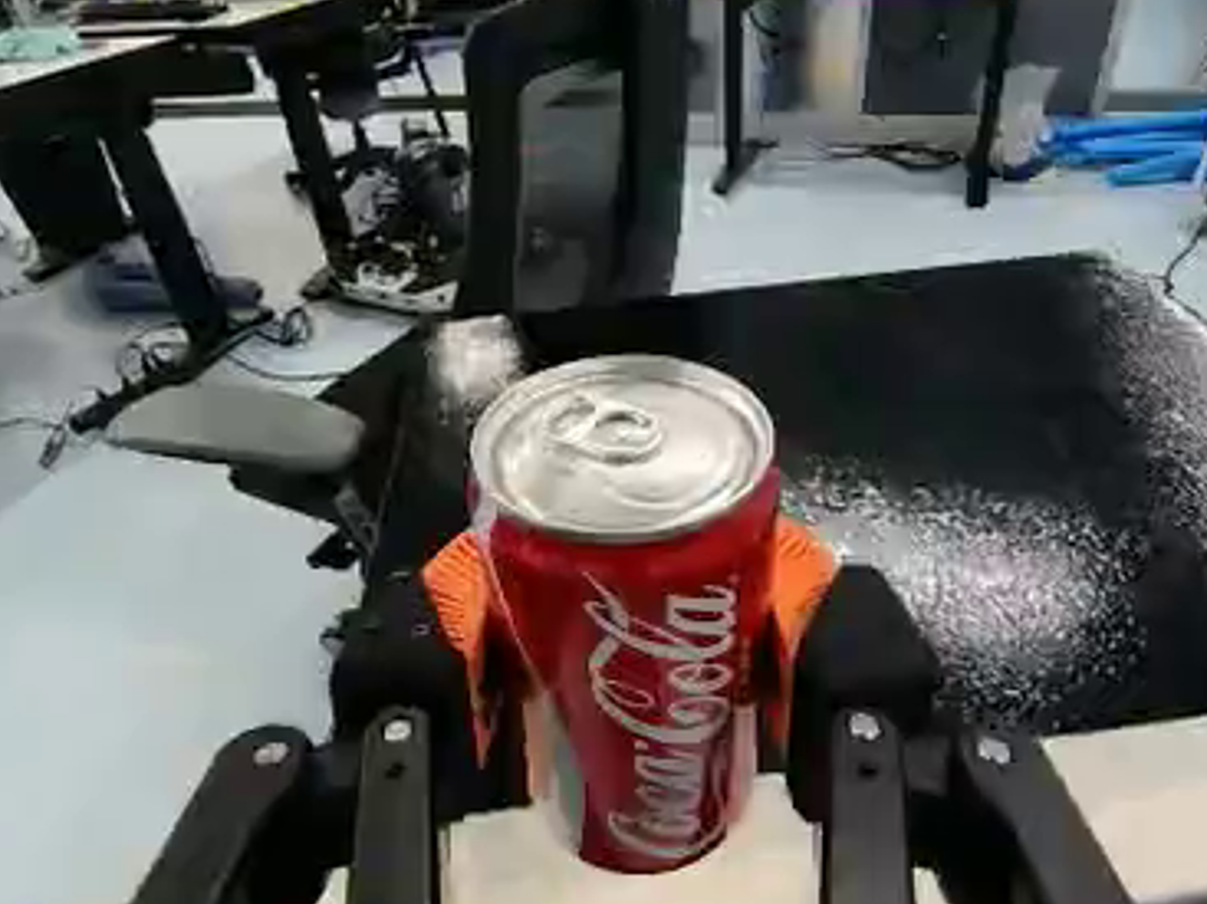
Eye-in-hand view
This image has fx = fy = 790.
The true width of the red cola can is 5 centimeters.
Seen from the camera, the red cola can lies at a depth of 14 centimeters.
